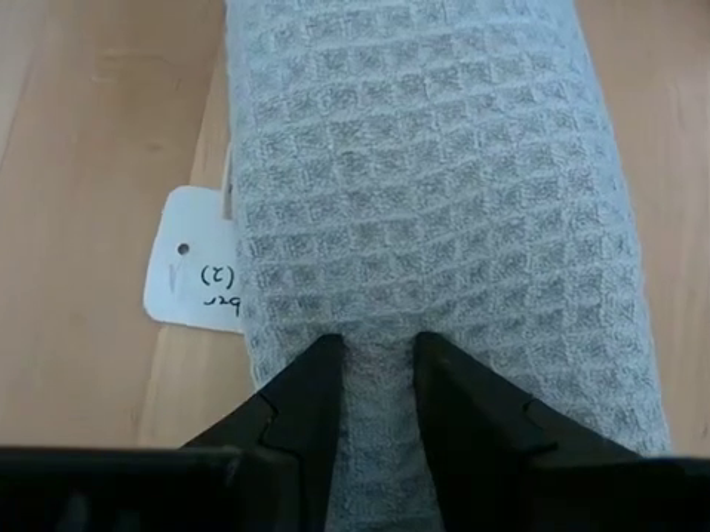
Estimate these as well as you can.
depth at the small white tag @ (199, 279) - 4.2 inches
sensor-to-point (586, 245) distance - 4.0 inches
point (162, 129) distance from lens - 4.3 inches
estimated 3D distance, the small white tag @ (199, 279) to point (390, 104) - 2.2 inches
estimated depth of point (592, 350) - 3.9 inches
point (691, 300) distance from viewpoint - 4.7 inches
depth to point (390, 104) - 4.1 inches
